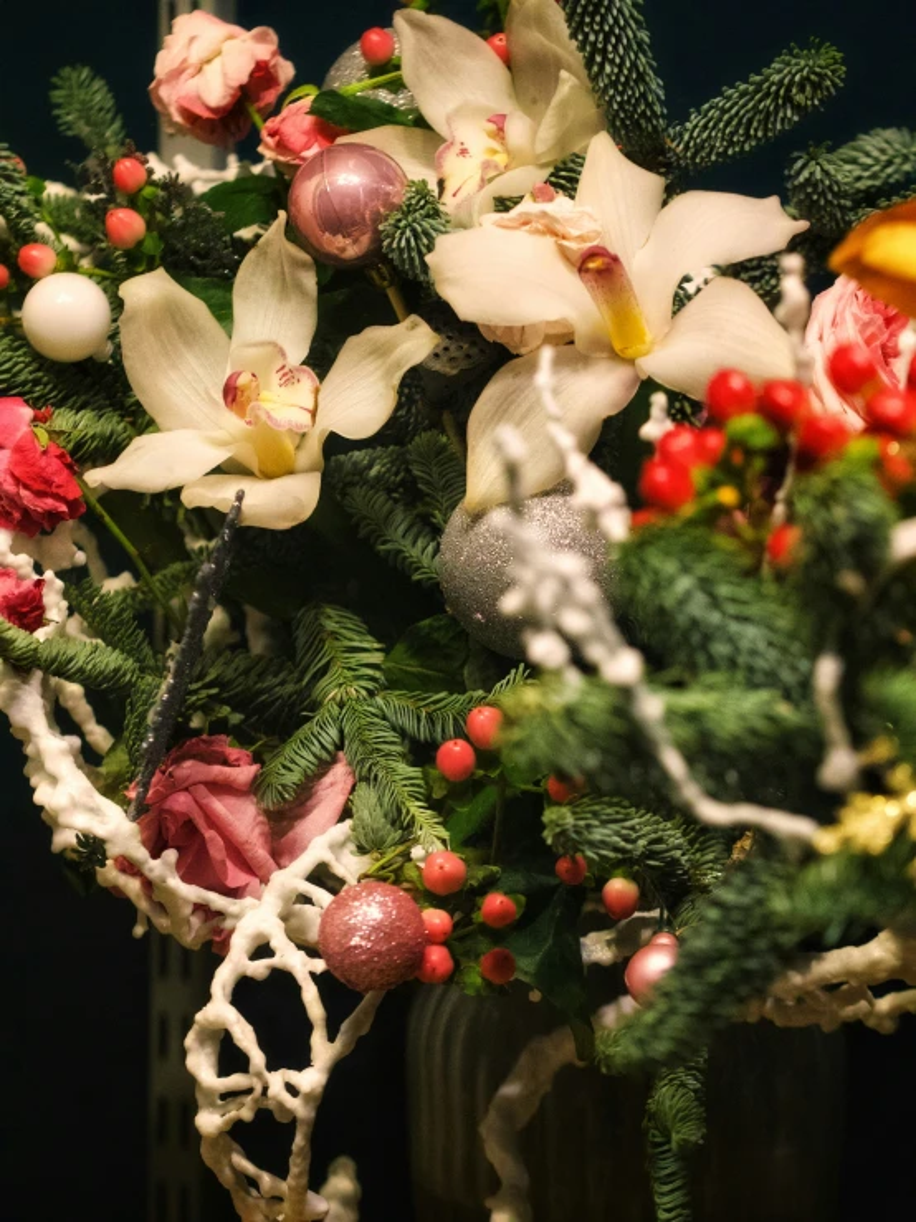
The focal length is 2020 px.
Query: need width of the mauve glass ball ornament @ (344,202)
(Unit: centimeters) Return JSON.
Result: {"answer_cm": 4.1}
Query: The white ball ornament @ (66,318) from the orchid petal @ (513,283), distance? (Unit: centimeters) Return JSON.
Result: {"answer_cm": 16.5}
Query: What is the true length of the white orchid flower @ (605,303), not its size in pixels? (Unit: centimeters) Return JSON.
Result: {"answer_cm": 11.7}
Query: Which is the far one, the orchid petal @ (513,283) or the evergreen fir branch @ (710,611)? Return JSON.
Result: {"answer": "orchid petal"}
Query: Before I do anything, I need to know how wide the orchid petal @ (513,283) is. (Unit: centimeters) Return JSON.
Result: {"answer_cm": 3.0}
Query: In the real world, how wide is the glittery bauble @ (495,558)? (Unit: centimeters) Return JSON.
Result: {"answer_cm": 5.1}
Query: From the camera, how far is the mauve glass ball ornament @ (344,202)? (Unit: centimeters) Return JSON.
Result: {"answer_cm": 66.0}
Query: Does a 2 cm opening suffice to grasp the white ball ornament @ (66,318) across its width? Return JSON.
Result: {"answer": false}
